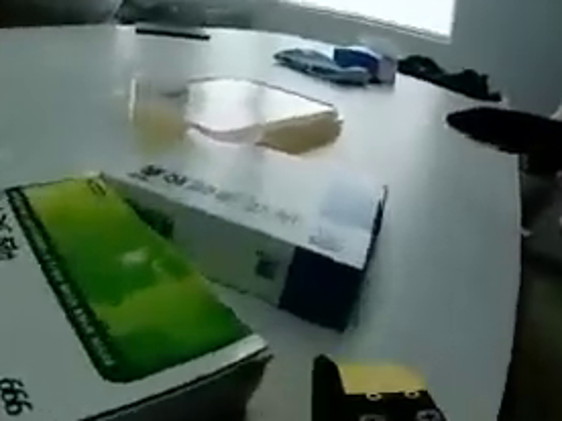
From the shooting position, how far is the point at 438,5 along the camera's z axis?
2006 mm

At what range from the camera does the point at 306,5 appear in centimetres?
227.2

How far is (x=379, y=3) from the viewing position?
2126 millimetres

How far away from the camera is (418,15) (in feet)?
6.79
